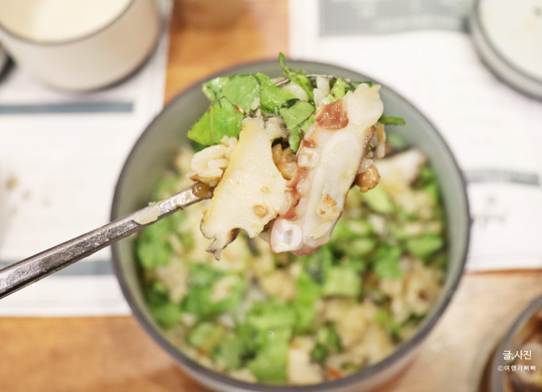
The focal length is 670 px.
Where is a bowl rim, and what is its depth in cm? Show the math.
Position in the image: (293, 388)
Endpoints: (116, 192), (441, 313)
Size in the image = √((441 − 116)² + (313 − 192)²) = 347 px
True size ≈ 15.0 cm
Distance = focal length × true size / size in the image = 670 × 15.0 / 347 = 29.0 cm
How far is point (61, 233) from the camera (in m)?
0.394
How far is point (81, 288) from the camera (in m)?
0.374
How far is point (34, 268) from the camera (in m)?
0.238
